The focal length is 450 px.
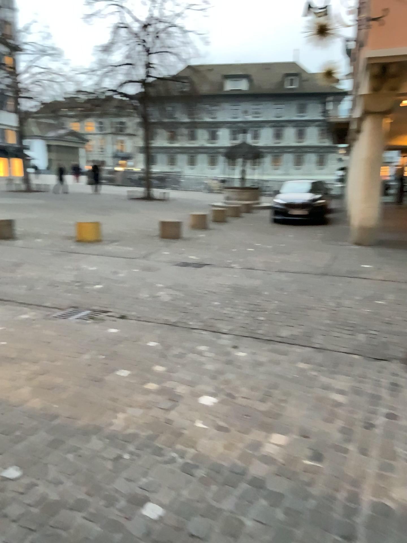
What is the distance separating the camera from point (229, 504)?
1.89 m

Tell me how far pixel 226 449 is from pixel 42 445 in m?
0.93

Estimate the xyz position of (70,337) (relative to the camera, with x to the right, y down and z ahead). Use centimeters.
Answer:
(-114, 62, 390)

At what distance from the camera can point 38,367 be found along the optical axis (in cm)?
326

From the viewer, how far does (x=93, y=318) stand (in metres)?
4.43

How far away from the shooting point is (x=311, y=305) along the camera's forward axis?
4.84 m

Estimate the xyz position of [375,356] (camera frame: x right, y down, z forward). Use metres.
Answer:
(1.36, 0.72, 3.58)

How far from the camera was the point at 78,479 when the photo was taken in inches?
79.9

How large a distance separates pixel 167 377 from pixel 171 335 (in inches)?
35.2

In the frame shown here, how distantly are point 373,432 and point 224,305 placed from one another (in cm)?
254

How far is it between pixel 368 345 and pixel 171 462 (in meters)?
2.26

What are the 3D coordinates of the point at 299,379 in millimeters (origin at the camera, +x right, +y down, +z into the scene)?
(663, 786, 3125)

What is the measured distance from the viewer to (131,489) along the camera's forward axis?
1962 millimetres

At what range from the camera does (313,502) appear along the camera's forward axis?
6.31 ft

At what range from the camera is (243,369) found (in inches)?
129

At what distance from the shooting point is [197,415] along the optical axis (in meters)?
2.61

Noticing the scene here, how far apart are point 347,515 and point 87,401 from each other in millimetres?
1592

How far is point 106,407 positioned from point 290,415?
108cm
